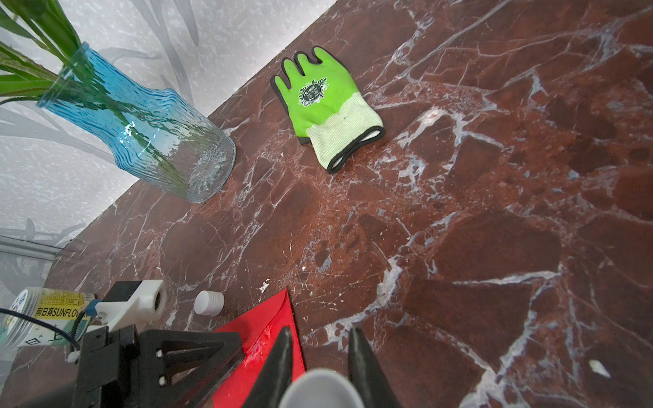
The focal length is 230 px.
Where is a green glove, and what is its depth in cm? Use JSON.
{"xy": [336, 122], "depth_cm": 28.0}
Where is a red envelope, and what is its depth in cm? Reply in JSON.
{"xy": [259, 325], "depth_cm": 23.0}
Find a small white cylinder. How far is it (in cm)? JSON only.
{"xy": [209, 301], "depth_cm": 25.4}
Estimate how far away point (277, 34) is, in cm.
45.8
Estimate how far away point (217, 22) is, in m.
0.42
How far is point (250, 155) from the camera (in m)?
0.36
